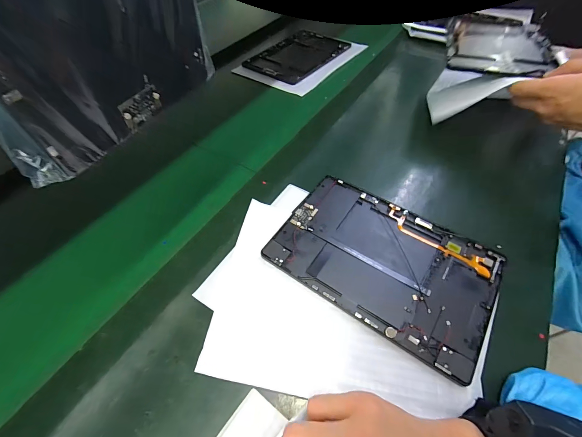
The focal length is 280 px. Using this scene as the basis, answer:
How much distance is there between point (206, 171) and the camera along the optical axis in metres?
0.43

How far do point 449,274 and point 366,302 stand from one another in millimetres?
101

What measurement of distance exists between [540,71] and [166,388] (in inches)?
24.42

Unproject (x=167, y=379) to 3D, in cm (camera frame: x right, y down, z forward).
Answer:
(-11.7, 15.2, 26.6)

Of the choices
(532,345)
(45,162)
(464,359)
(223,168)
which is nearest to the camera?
(45,162)

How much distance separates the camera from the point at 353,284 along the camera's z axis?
30.9 cm

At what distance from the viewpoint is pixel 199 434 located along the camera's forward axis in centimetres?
23.8

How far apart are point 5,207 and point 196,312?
0.42m

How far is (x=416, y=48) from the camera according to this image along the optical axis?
2.345 feet

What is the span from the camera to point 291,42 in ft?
2.40

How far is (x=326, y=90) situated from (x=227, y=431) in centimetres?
57.0

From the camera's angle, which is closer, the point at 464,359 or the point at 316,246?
the point at 464,359

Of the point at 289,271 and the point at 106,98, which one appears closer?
the point at 106,98

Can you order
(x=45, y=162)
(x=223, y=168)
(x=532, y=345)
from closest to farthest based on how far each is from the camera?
(x=45, y=162)
(x=532, y=345)
(x=223, y=168)

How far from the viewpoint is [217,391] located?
0.842 ft

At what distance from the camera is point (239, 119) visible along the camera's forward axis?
1.663 ft

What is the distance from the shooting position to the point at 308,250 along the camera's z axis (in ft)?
1.10

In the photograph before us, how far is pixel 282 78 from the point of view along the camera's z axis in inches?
23.85

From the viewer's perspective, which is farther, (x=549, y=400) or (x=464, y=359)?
(x=464, y=359)

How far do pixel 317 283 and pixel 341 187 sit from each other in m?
0.14

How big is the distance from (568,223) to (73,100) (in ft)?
2.38

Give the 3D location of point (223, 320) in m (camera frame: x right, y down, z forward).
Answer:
(-0.070, 0.105, 0.290)

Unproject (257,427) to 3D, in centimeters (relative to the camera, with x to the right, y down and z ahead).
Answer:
(-2.8, 17.6, 23.6)
